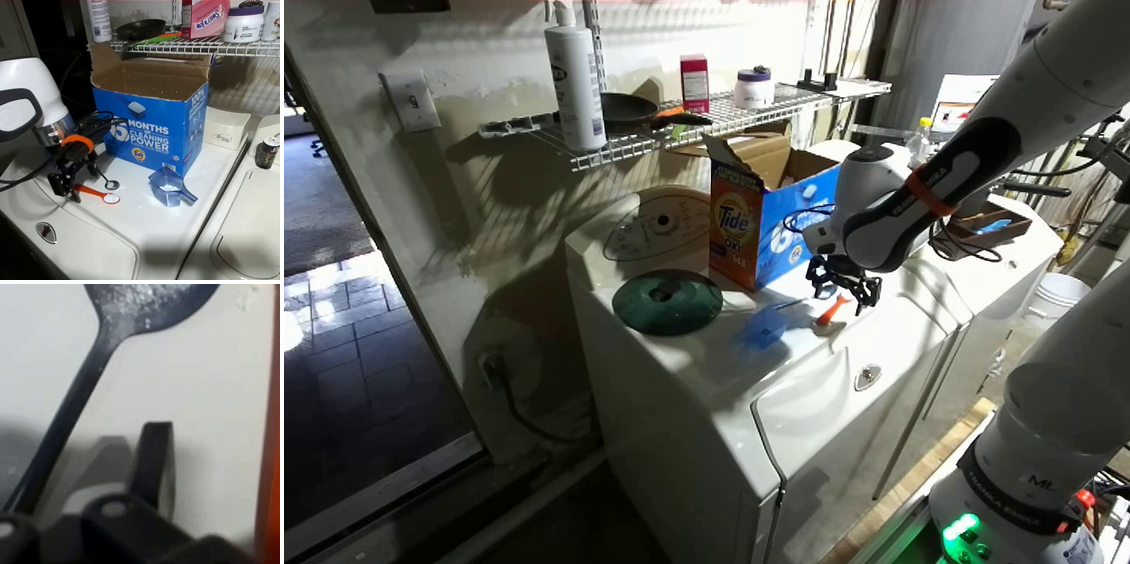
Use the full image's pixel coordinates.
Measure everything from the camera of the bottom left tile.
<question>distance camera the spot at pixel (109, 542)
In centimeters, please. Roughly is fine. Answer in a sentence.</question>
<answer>The spot at pixel (109, 542) sits 11 centimeters from the camera.</answer>
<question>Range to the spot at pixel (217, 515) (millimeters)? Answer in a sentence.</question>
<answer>The camera sees the spot at pixel (217, 515) at a depth of 192 millimeters.</answer>
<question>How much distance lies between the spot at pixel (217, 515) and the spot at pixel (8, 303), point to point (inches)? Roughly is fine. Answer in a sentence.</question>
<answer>The vector from the spot at pixel (217, 515) to the spot at pixel (8, 303) has a length of 3 inches.</answer>
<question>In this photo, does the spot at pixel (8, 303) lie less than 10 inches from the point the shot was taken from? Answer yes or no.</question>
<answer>yes</answer>
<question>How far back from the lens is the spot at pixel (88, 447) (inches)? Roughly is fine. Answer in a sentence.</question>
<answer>The spot at pixel (88, 447) sits 8 inches from the camera.</answer>
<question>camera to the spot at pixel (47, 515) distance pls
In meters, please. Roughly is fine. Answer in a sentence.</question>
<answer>Measured from the camera, the spot at pixel (47, 515) is 0.20 meters away.</answer>
